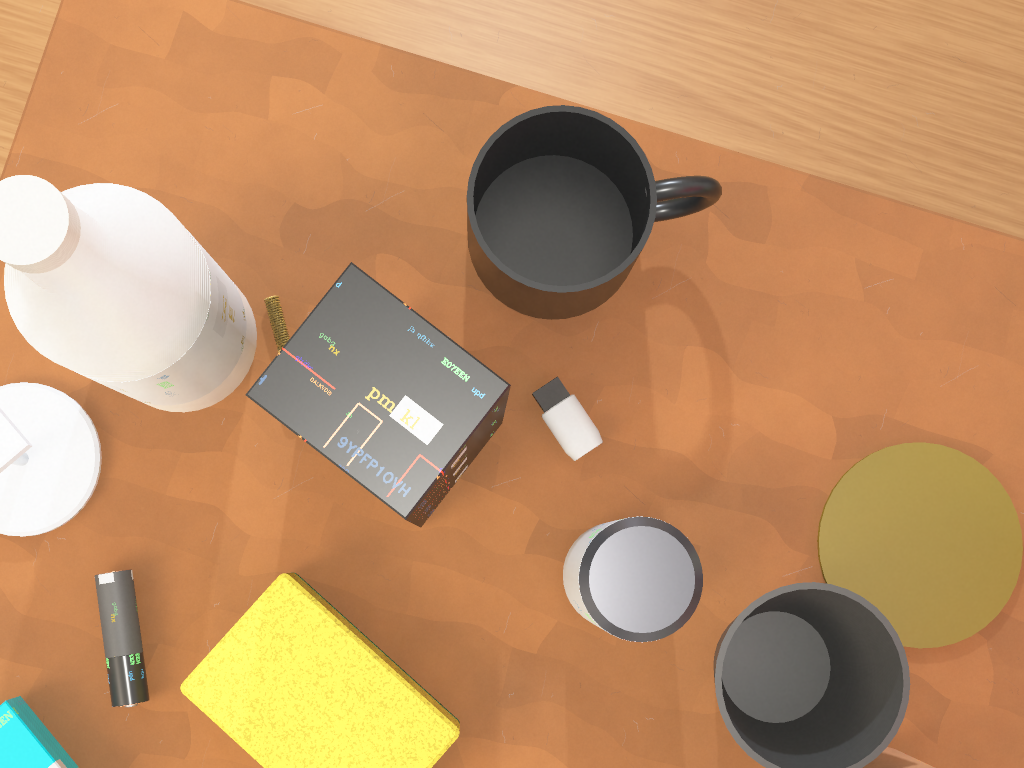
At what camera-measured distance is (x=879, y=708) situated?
2.503ft

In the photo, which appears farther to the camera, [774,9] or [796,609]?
[774,9]

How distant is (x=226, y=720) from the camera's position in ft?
2.586

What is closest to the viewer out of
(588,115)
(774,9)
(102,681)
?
(588,115)

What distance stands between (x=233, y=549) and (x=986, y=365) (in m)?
0.393

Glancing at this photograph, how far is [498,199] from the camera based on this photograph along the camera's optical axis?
0.854 m

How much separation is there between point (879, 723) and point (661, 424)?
0.185 m

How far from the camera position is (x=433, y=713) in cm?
79.1

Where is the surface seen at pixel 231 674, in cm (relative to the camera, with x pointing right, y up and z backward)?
(-13.3, -13.7, -79.0)

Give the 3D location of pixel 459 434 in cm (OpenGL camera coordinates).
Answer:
(-2.0, -2.0, -65.0)

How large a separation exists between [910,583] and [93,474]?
16.21 inches

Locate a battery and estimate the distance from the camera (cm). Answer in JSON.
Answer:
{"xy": [122, 638], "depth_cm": 81.3}

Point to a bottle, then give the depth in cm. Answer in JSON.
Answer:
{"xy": [122, 293], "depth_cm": 62.2}

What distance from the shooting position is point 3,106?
1.640 m

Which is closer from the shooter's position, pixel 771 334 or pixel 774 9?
pixel 771 334

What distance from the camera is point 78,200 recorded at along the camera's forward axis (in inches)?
24.90

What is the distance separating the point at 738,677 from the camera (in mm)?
832

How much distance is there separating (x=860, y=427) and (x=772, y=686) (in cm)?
13.8

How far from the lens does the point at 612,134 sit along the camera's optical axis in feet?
2.564
